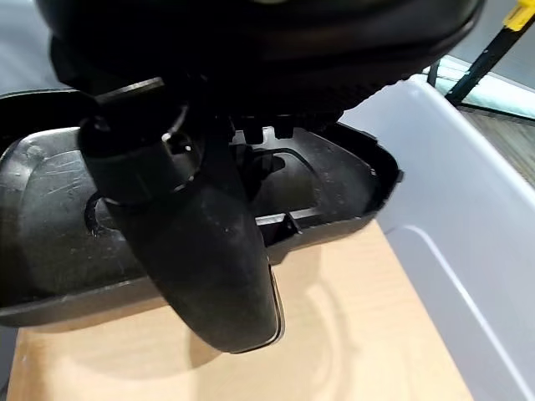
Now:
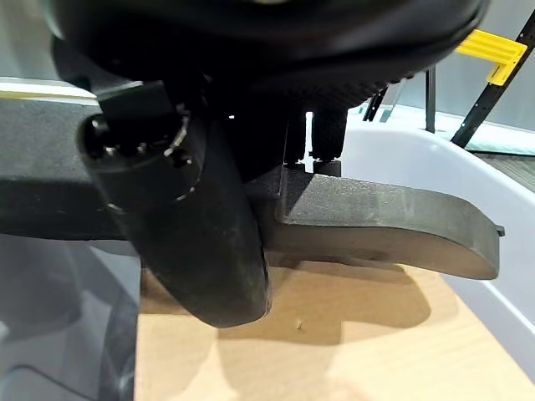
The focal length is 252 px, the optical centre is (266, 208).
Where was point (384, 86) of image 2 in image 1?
on the gripper
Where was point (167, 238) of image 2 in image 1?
on the gripper
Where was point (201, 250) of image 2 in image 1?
on the gripper
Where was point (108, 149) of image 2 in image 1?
on the gripper
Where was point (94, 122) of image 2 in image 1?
on the gripper
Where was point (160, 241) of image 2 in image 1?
on the gripper
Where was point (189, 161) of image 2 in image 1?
on the gripper
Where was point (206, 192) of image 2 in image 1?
on the gripper
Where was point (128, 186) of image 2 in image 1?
on the gripper
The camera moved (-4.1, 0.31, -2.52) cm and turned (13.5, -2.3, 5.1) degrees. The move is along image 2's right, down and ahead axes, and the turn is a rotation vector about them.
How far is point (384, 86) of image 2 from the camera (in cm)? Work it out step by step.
In image 1: it moves with the camera, so can't triangulate
Depth ≈ 6.8 cm
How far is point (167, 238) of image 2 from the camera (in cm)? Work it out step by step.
In image 1: it moves with the camera, so can't triangulate
Depth ≈ 6.3 cm
